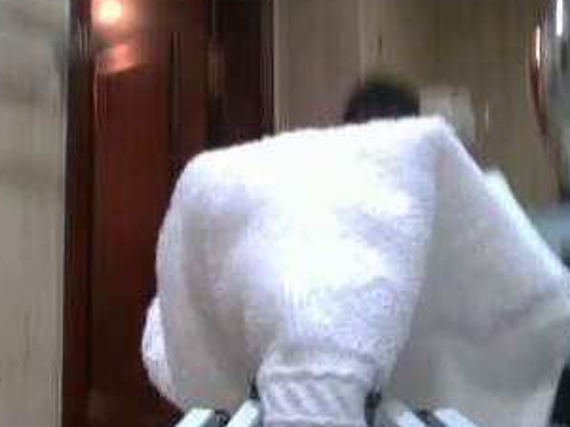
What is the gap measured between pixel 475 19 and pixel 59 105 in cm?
206.9

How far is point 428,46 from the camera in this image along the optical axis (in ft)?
8.544

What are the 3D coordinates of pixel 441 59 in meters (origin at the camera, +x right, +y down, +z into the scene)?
(0.715, -0.528, 2.787)

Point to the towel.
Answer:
[352, 298]

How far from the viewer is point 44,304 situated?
1.205 m

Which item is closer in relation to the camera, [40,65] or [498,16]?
[40,65]

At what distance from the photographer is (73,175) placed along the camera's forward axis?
1.268 metres

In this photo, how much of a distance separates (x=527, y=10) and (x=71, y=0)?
2122 millimetres

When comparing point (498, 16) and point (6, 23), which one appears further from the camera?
point (498, 16)

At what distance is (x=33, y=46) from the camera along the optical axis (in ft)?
3.934

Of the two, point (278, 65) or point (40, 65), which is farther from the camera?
point (278, 65)

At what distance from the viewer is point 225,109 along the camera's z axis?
6.445 feet

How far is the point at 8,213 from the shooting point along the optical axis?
45.05 inches

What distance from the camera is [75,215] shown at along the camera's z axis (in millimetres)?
1272

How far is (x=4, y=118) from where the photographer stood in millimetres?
1142

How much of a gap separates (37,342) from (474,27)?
2223 millimetres

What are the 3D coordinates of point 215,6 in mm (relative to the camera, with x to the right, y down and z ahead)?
(-226, -511, 2005)

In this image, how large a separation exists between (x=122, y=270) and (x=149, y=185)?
23.2cm
